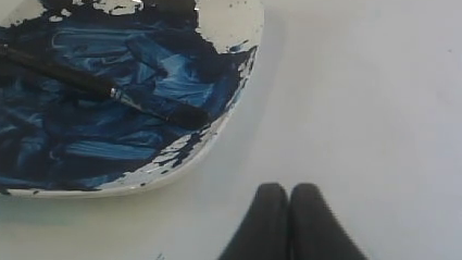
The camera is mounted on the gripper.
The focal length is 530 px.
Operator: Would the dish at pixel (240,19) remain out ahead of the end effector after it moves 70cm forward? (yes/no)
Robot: no
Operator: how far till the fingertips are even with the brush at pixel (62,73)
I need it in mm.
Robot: Roughly 283mm.
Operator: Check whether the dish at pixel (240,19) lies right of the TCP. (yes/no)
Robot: no
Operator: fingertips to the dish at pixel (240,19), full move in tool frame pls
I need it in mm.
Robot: You'd move 30mm left, 35mm down and 344mm forward.
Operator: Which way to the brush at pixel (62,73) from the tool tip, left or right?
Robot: Looks like left.
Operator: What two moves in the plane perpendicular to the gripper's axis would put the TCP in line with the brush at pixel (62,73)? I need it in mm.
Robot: Move 161mm left and 62mm down.
